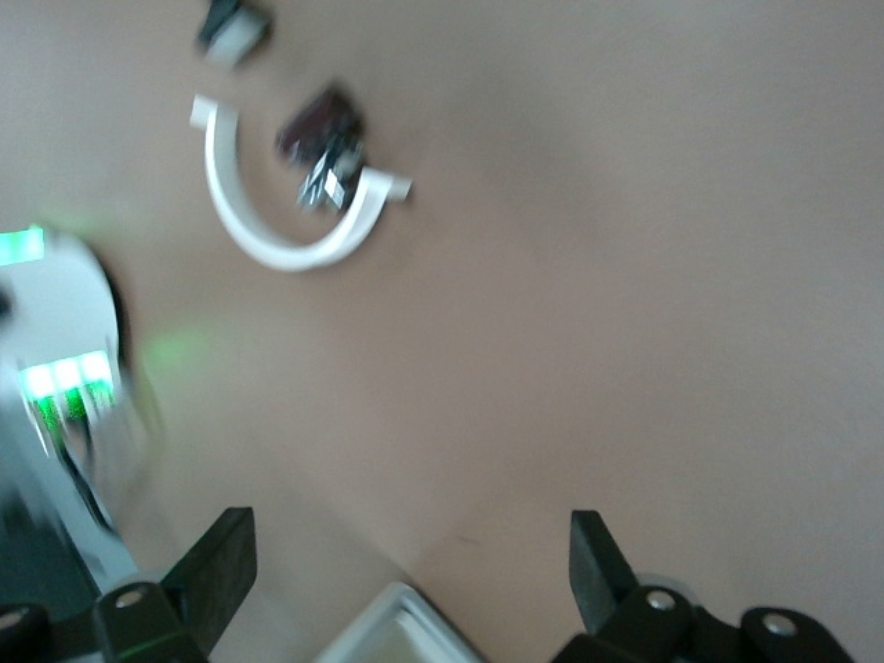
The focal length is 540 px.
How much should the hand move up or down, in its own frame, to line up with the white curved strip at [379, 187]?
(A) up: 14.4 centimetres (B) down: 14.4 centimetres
(A) up: 14.4 centimetres

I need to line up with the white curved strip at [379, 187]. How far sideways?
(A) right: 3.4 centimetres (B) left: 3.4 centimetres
(B) left: 3.4 centimetres

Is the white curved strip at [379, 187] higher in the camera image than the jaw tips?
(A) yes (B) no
(A) yes

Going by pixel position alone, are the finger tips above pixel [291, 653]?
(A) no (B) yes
(B) yes

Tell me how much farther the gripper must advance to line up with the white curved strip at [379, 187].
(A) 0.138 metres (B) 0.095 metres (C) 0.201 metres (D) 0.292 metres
(C) 0.201 metres

